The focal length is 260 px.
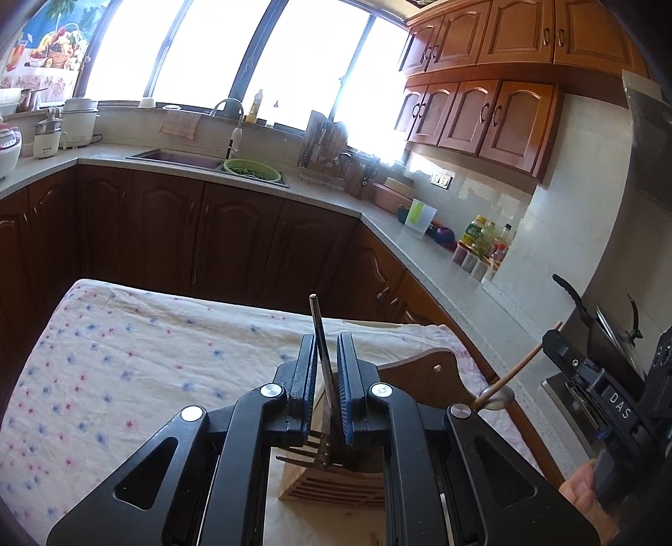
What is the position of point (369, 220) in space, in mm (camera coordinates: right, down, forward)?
(199, -240, 1093)

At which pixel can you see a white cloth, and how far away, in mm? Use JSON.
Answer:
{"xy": [168, 336], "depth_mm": 298}

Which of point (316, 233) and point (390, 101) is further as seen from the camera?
point (390, 101)

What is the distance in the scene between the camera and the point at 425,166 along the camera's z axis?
1614 mm

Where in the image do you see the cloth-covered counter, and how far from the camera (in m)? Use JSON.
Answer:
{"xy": [126, 357], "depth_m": 0.240}

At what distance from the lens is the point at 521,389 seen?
0.362 meters

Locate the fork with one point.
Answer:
(320, 357)

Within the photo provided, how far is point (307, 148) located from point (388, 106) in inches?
32.02

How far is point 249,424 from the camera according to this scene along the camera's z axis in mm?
60

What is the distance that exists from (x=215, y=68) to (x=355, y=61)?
0.961 m

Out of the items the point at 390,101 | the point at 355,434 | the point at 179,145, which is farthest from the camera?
the point at 390,101

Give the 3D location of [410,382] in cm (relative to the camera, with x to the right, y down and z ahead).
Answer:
(6.3, 7.7, 16.9)

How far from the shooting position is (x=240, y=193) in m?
1.014

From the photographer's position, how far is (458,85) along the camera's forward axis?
3.040 feet

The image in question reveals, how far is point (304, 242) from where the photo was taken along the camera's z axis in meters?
1.200

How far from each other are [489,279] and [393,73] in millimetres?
1528

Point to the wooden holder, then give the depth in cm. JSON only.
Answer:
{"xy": [332, 483], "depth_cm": 13.7}

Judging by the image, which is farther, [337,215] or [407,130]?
[407,130]

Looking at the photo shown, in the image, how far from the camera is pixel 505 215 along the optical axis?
96.9cm

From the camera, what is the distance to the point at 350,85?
57.11 inches

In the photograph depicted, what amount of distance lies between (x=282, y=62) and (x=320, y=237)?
4.143 feet
